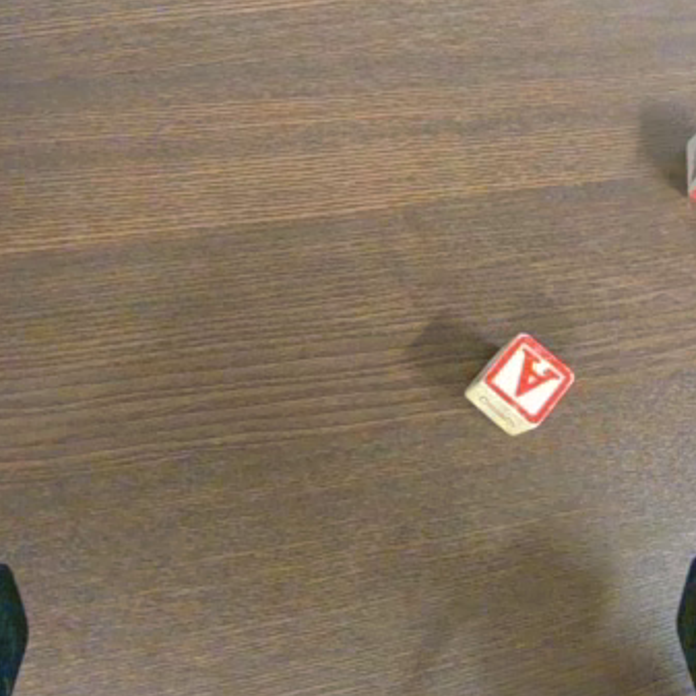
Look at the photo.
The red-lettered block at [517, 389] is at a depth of 27.9 centimeters.
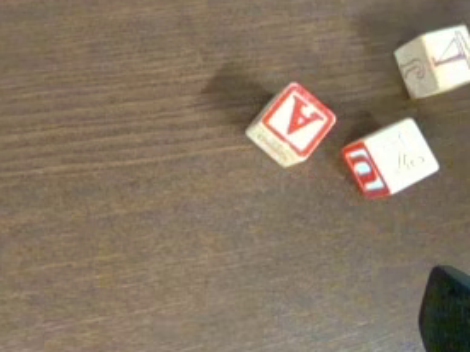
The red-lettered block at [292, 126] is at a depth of 28.0 centimeters.
